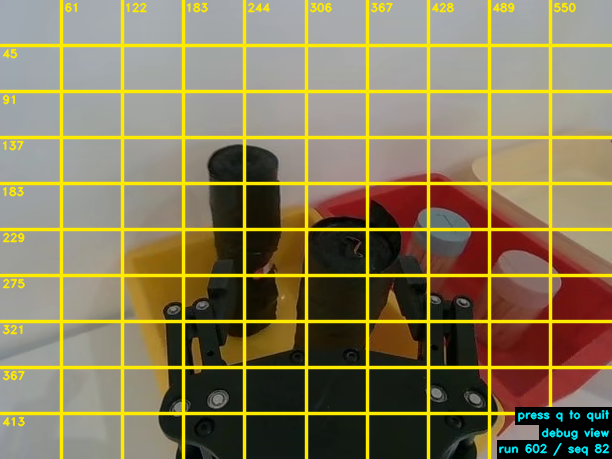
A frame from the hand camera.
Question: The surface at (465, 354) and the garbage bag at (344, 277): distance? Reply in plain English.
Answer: Straight-line distance, the surface at (465, 354) to the garbage bag at (344, 277): 0.063 m.

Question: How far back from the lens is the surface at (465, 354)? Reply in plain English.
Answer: In camera coordinates, the surface at (465, 354) has a depth of 0.129 m.

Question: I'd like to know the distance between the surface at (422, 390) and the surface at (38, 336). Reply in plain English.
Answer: Straight-line distance, the surface at (422, 390) to the surface at (38, 336): 0.313 m.

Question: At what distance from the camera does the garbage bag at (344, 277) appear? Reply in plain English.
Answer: The distance between the lens and the garbage bag at (344, 277) is 0.177 m.

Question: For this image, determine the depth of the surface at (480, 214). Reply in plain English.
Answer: The z-distance from the camera to the surface at (480, 214) is 0.413 m.

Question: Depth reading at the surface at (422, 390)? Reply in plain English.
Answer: By my estimate, the surface at (422, 390) is 0.106 m from the camera.

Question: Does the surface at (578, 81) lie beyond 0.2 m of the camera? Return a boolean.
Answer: true

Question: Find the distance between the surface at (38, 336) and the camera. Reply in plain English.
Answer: The surface at (38, 336) sits 0.297 m from the camera.

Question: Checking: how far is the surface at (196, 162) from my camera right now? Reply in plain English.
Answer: From the lens, the surface at (196, 162) is about 0.279 m away.

